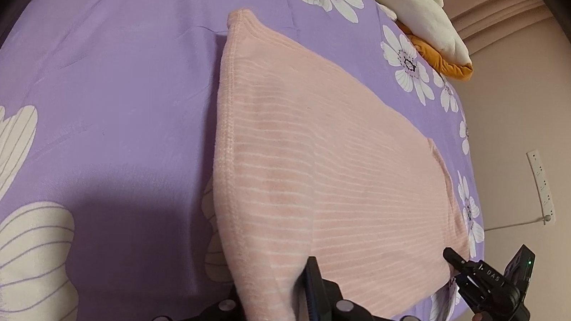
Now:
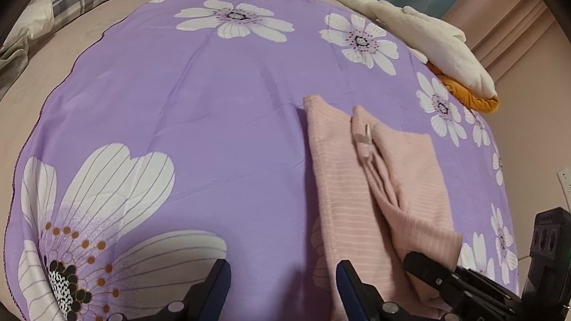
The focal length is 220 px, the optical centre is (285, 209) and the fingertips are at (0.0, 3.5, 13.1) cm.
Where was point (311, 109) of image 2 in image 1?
[235, 24]
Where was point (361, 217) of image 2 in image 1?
[287, 172]
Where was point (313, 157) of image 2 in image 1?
[221, 79]
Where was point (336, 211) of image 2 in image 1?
[243, 159]
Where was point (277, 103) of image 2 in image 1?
[186, 26]
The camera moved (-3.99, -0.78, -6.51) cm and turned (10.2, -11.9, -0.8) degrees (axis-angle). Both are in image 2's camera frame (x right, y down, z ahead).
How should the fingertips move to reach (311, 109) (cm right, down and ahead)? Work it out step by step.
In image 1: (235, 24)
Lens distortion: too large to triangulate
Estimated depth ~ 21.4 cm
Right of the camera ~ 2.7 cm
Down from the camera ~ -10.5 cm
From the fingertips = (right, down, depth) - fingertips = (2.7, -10.5, 21.4) - (0.0, 3.5, 13.1) = (2.7, -14.0, 8.3) cm
Between the fingers? no
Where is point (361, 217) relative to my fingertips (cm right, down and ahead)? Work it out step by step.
In image 1: (287, 172)
Lens distortion: too large to triangulate
Estimated depth ~ 17.4 cm
Right of the camera ~ 6.2 cm
Down from the camera ~ 0.7 cm
From the fingertips = (right, down, depth) - fingertips = (6.2, 0.7, 17.4) - (0.0, 3.5, 13.1) = (6.2, -2.8, 4.3) cm
Between the fingers? no
